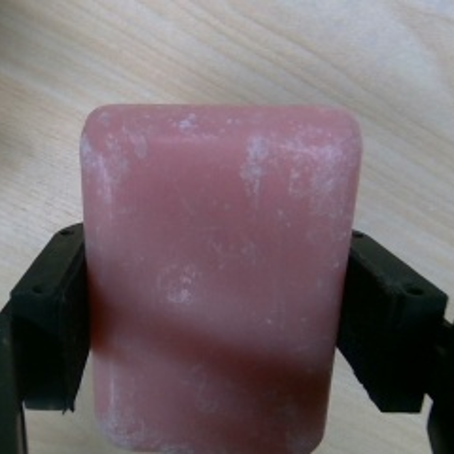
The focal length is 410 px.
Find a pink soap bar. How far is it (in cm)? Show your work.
Pixel: (220, 184)
Endpoints: (89, 279), (343, 279)
Apparent size = 343 - 89 = 254 px
Actual size ≈ 4.7 cm
Distance from the camera = focal length * actual size / apparent size = 410 * 4.7 / 254 = 7.6 cm
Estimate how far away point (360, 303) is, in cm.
8.1
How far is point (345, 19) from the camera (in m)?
0.12
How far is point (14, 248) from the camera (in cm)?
15.6
